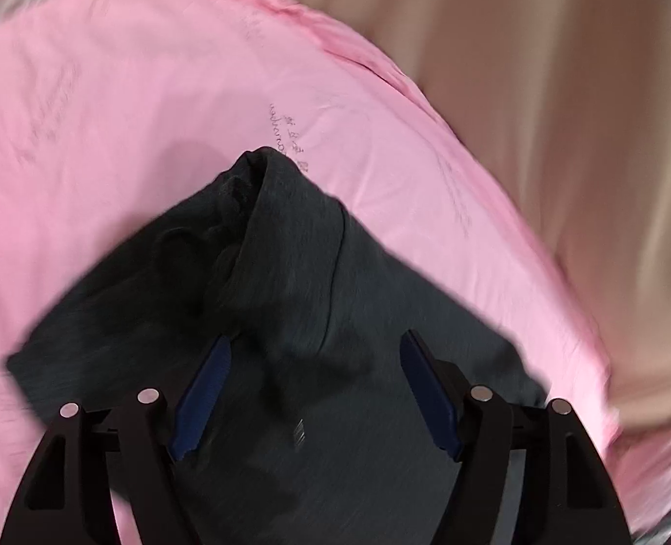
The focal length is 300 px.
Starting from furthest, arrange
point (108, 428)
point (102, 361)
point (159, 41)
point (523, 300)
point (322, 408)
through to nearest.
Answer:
point (523, 300) > point (159, 41) > point (322, 408) > point (102, 361) > point (108, 428)

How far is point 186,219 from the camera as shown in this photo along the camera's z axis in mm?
154

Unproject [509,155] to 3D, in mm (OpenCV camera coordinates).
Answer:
(238, -152, 329)

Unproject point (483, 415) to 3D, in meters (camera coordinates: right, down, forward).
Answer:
(0.040, 0.038, 0.066)

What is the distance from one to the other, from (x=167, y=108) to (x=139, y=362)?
197mm

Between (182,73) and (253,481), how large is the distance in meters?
0.326

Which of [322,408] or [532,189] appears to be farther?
[532,189]

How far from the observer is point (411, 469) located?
177 millimetres

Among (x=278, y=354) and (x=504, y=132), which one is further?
(x=504, y=132)

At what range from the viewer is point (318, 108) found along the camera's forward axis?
0.276 m

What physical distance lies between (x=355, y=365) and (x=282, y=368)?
0.158 ft

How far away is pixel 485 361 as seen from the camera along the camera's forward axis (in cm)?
27.6

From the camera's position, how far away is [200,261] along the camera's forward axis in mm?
147

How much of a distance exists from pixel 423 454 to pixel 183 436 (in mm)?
188

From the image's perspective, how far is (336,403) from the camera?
16.7 cm

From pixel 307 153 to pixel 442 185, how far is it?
180 mm

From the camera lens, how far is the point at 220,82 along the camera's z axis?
22.5cm

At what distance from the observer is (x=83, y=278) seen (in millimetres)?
123

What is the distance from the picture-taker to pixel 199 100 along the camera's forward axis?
0.207 metres

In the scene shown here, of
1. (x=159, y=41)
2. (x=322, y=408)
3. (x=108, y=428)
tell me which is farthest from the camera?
(x=159, y=41)

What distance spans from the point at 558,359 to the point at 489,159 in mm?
347

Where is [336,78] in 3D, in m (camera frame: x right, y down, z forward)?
(0.005, -0.239, 0.313)
